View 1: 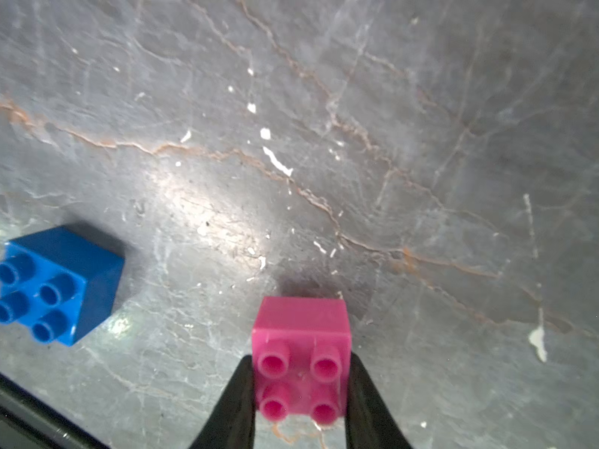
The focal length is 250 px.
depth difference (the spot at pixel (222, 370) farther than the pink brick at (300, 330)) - 4.1cm
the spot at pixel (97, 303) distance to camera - 10.4cm
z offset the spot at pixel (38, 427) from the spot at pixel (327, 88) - 5.1cm
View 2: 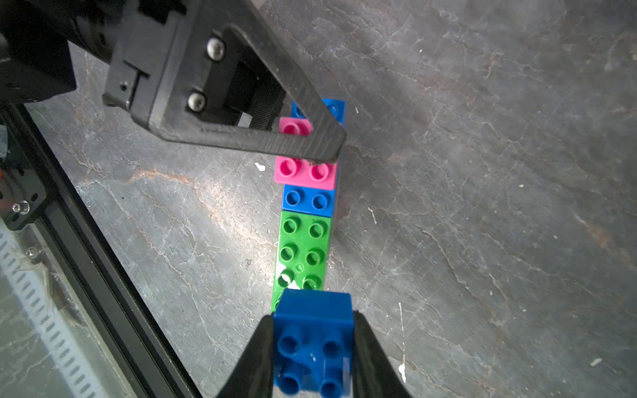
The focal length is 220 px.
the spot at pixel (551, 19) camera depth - 18.2cm
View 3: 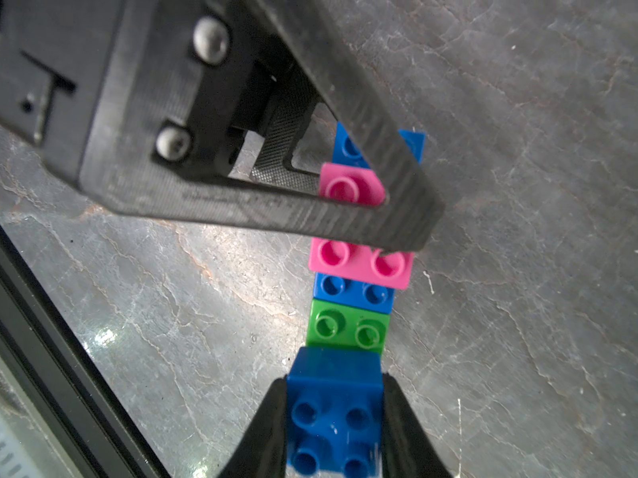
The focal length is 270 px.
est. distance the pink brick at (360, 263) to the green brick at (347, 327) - 2.9cm
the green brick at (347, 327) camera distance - 9.7cm
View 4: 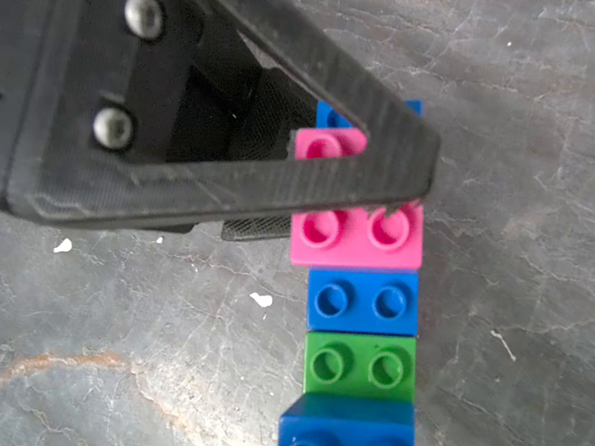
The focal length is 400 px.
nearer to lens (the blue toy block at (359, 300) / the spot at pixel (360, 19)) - The blue toy block at (359, 300)
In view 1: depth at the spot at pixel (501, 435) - 11.4cm
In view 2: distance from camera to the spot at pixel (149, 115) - 9.3cm
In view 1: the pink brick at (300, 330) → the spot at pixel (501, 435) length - 11.5cm
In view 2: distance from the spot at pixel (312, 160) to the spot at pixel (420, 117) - 14.2cm
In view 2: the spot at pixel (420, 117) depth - 19.8cm
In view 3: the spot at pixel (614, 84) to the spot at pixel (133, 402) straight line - 38.5cm
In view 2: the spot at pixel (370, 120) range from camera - 20.4cm
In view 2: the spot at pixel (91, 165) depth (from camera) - 25.1cm
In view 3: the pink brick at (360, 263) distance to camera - 8.0cm
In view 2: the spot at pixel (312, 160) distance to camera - 10.5cm
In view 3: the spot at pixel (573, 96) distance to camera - 15.0cm
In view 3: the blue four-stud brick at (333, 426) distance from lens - 8.2cm
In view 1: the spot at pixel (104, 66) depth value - 9.2cm
